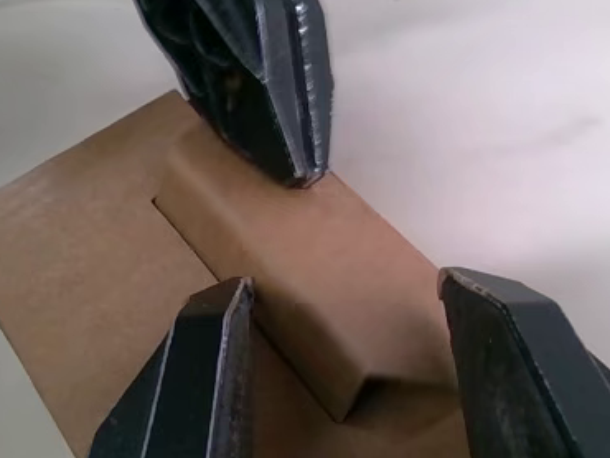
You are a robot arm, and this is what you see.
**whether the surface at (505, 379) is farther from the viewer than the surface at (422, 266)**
No.

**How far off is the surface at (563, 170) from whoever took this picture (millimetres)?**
199

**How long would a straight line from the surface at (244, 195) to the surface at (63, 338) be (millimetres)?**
41

